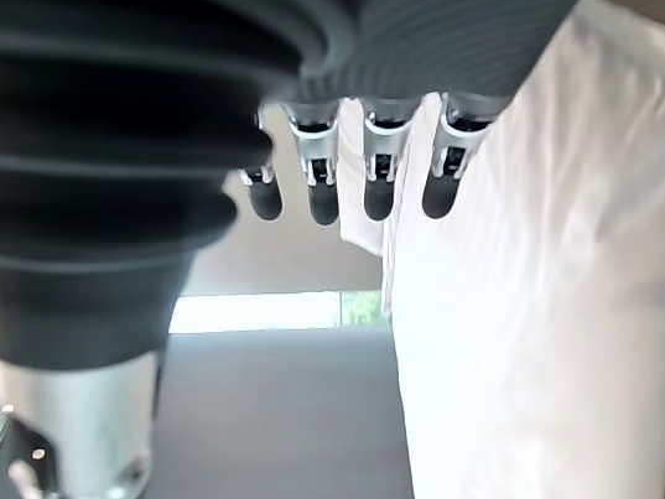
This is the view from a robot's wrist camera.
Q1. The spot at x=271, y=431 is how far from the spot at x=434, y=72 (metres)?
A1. 2.079 metres

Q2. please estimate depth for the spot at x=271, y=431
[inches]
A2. 75.1 inches

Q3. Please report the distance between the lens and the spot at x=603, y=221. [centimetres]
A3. 34.0 centimetres

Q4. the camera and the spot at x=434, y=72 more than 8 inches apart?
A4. nope

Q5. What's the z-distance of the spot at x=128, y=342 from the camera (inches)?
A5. 3.0 inches

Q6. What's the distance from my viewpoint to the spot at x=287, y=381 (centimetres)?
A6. 207.8 centimetres

